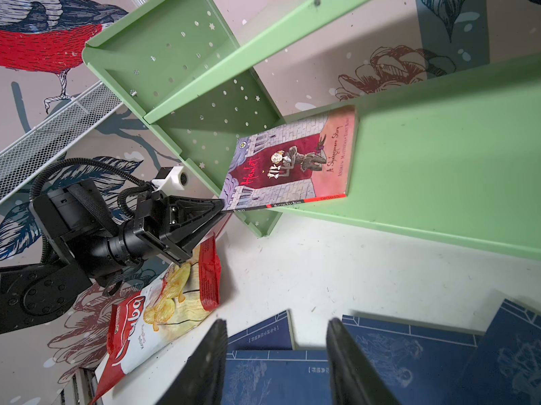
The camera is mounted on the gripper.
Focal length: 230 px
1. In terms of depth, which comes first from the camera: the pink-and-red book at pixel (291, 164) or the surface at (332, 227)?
the pink-and-red book at pixel (291, 164)
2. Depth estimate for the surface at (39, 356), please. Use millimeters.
495 mm
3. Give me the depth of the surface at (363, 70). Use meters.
0.472 m
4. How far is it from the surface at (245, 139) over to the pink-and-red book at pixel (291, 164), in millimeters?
132 mm
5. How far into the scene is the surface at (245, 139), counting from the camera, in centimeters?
38.9 cm
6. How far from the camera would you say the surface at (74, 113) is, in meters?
0.486 m
